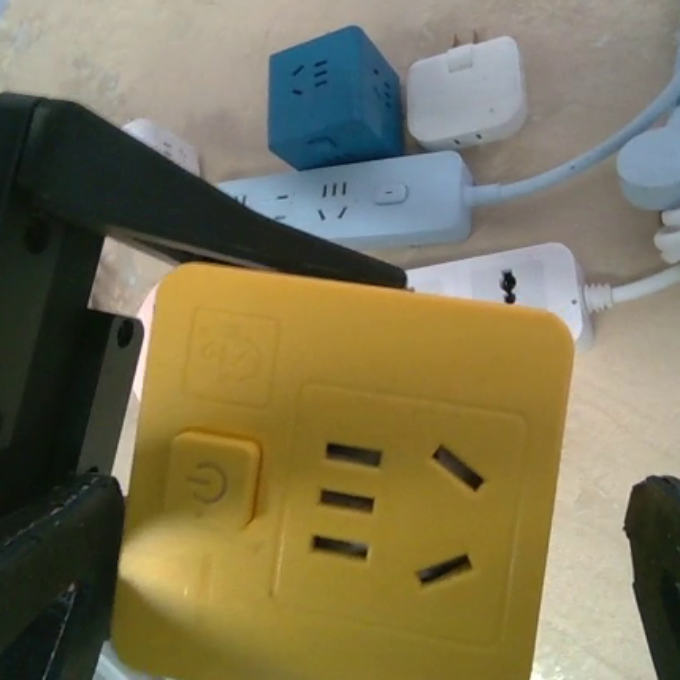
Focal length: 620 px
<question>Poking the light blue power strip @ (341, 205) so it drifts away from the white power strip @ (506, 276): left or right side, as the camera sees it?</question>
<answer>right</answer>
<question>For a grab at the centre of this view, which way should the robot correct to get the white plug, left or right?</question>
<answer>right</answer>
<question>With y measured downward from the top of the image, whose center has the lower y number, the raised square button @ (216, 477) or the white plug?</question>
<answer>the white plug</answer>
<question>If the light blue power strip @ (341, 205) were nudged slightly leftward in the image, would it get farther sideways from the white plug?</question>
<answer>yes</answer>
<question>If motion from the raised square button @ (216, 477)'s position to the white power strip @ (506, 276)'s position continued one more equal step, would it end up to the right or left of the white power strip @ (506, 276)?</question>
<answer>right</answer>
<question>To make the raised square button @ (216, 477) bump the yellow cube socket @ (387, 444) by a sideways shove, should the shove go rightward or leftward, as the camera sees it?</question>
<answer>rightward</answer>
